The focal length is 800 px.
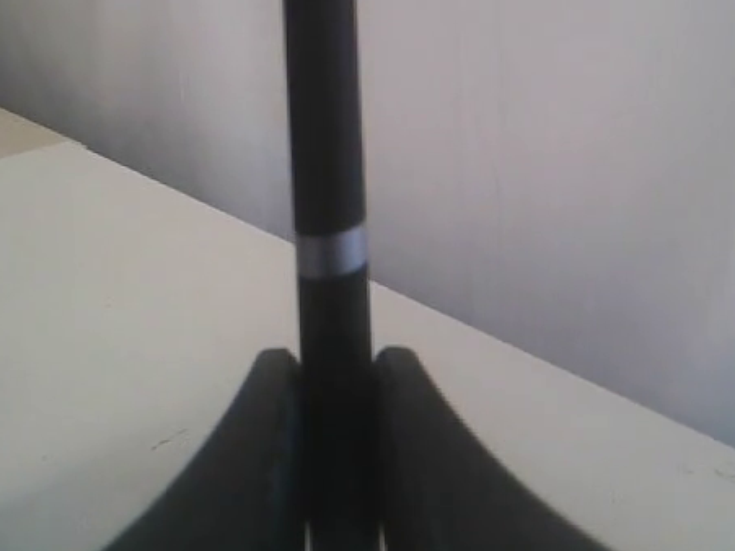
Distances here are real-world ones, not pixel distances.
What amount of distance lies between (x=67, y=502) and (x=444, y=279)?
440mm

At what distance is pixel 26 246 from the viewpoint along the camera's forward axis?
2.896 feet

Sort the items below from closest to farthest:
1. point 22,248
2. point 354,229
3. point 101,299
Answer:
1. point 354,229
2. point 101,299
3. point 22,248

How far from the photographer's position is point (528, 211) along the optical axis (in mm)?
720

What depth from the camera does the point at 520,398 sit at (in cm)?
61.7

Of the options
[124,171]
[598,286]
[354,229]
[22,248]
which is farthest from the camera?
[124,171]

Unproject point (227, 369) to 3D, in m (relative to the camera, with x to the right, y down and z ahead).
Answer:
(-0.113, 0.075, 0.651)

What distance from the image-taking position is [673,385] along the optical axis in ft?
2.19

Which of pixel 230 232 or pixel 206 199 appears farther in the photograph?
pixel 206 199

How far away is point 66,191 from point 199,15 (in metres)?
0.29

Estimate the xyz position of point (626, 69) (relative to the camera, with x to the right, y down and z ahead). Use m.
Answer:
(0.192, -0.154, 0.600)

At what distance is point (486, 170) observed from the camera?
2.436 ft

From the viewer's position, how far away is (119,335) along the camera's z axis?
2.309 ft

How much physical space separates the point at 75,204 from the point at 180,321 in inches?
14.17

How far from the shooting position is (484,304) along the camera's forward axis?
2.641 ft

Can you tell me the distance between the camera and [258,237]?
88.7 centimetres

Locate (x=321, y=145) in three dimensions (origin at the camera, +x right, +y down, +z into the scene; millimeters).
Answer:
(-5, -15, 93)

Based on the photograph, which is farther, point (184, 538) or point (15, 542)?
point (15, 542)

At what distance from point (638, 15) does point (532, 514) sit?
571 millimetres

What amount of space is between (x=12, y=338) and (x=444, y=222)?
1.374 feet

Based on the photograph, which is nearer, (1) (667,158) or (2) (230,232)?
(1) (667,158)

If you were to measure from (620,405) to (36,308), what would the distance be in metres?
0.52

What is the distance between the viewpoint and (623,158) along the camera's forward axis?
629 mm
